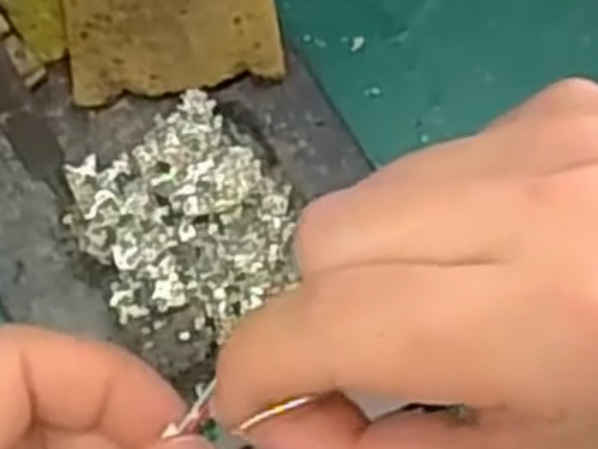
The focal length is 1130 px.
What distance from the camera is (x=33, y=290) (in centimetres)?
28.9

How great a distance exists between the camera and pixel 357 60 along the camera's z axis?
319 millimetres

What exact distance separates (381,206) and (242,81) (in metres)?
0.12

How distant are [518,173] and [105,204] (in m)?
0.13

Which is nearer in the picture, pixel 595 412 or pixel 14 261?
pixel 595 412

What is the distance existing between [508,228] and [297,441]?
59 millimetres

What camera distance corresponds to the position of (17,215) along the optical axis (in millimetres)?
292

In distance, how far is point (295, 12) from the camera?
0.32m

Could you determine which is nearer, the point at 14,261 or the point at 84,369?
the point at 84,369

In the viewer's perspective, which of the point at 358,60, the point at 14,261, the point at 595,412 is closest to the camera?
the point at 595,412

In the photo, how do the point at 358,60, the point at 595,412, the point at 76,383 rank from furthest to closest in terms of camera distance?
the point at 358,60, the point at 76,383, the point at 595,412

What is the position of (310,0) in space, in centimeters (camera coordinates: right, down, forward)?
(0.3, -6.5, 32.3)

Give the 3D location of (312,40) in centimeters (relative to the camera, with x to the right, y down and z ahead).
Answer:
(0.4, -5.3, 32.0)

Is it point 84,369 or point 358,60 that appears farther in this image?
point 358,60

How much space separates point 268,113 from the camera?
30.3 centimetres

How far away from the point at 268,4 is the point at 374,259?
13.3 centimetres

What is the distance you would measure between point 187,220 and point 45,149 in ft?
0.27

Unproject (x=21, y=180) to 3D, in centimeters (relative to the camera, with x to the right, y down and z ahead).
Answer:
(-7.2, -1.1, 29.4)

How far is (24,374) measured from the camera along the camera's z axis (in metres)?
0.21

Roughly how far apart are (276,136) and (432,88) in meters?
0.05

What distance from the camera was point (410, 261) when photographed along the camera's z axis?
18.3cm

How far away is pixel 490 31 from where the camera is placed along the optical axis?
1.059 feet

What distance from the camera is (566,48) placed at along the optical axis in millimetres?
323
